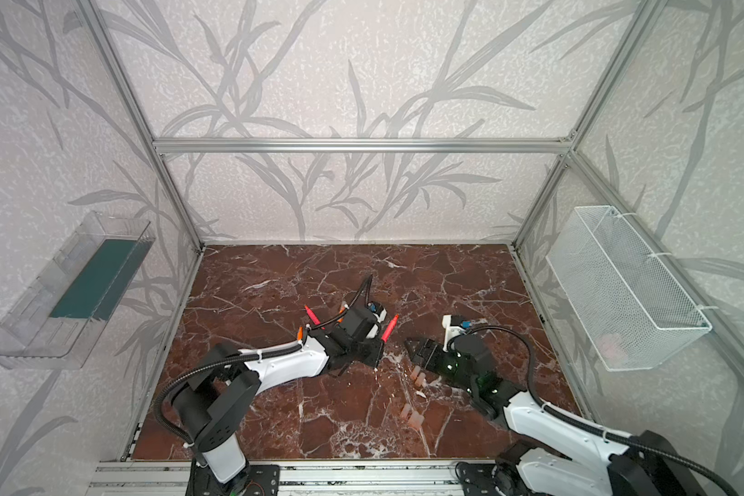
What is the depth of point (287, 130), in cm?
95.4
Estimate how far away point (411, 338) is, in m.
0.816
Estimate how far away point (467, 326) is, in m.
0.773
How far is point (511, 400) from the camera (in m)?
0.606
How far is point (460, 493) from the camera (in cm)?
74.1
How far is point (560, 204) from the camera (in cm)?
106.2
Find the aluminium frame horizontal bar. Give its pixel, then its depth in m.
(160, 145), 0.954 m
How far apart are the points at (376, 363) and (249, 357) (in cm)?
35.6
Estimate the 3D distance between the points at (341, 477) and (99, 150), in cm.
94.4
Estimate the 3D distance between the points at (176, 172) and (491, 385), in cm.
104.1
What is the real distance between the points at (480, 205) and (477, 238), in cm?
16.0
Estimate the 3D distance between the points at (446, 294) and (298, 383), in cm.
54.2
